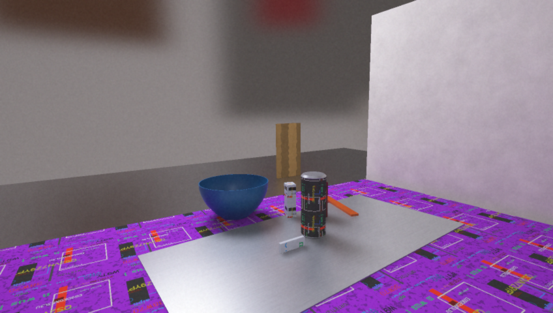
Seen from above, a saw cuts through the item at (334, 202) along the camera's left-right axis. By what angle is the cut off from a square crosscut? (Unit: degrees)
17 deg
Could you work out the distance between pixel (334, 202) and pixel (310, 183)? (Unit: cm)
26.9 cm
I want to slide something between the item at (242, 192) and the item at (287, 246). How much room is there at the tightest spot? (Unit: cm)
15.5 cm
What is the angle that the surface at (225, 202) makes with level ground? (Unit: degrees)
71 deg
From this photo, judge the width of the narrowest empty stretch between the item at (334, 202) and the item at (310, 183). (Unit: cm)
12.2 cm
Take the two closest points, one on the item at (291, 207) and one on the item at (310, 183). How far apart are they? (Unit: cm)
8.1 cm
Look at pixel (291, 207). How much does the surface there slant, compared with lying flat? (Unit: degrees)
90 deg
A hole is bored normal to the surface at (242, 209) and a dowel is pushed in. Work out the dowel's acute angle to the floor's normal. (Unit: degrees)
55 deg
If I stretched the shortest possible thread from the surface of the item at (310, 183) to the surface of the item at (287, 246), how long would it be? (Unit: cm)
2.8 cm
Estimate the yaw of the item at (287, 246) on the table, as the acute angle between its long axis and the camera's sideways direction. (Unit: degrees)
34 deg
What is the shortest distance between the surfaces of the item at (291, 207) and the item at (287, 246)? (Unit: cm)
14.8 cm
